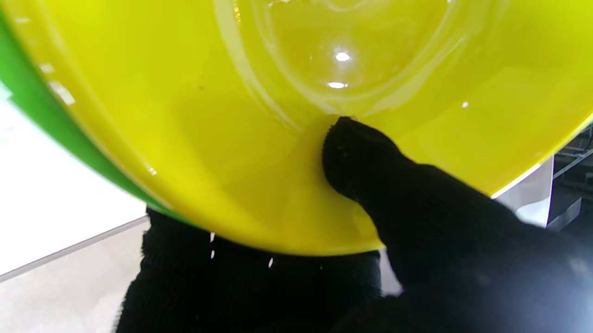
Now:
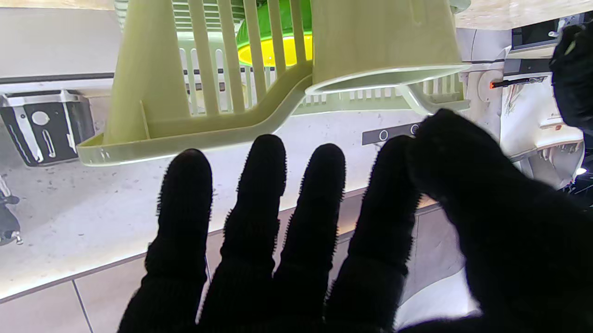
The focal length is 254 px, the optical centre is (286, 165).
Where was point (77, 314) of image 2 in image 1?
out of view
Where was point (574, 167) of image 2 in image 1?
out of view
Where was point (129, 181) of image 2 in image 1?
out of view
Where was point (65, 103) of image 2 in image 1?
out of view
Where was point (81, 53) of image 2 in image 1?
out of view
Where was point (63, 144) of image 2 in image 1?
out of view
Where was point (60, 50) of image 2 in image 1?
out of view
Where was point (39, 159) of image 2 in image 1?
out of view
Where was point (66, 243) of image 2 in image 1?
out of view
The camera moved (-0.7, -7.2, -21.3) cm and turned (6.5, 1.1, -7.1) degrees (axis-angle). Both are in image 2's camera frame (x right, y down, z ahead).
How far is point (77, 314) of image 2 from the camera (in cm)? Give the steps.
Same point in image 1: out of view, so can't triangulate
Depth ≈ 45.0 cm
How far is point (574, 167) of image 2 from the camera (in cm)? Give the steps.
Same point in image 1: out of view, so can't triangulate
Depth ≈ 241.6 cm
